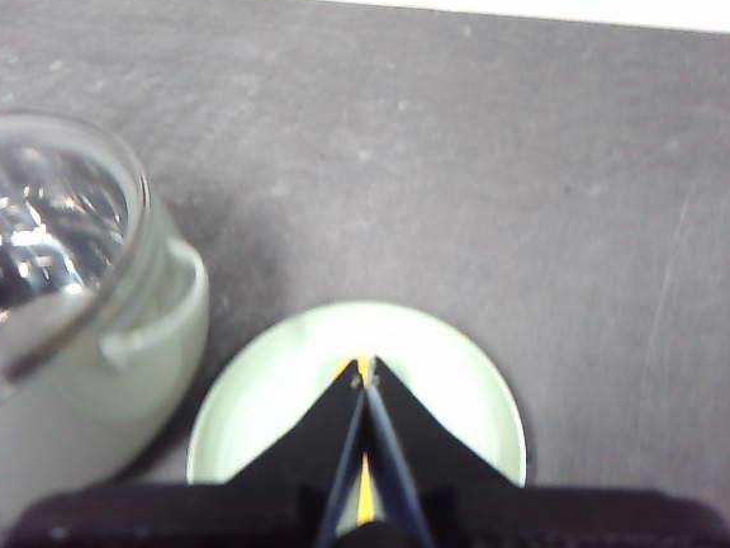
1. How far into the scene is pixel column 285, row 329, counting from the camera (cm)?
Close to 40cm.
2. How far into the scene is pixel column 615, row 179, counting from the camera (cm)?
Close to 50cm.
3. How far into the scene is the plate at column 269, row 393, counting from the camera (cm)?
Close to 39cm.
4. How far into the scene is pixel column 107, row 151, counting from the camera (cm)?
Close to 36cm.
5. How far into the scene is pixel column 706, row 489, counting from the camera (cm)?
Close to 34cm.
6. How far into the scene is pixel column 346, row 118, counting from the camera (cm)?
Close to 58cm.
